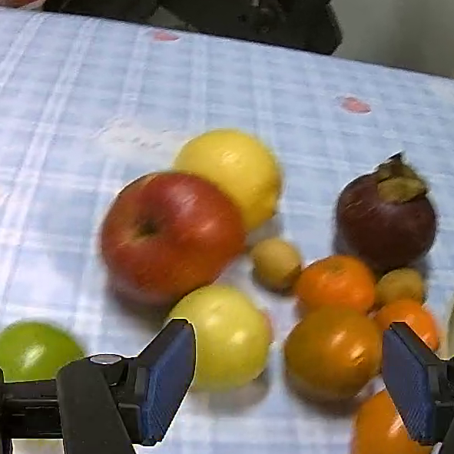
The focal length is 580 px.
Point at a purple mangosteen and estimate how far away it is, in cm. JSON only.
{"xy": [388, 216], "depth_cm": 28.0}
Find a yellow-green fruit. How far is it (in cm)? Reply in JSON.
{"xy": [225, 334], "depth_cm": 20.6}
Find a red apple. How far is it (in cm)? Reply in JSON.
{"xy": [173, 234], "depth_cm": 22.3}
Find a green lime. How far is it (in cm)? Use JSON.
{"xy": [32, 351], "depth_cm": 17.5}
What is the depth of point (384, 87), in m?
0.483
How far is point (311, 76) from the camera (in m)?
0.464
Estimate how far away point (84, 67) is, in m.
0.394
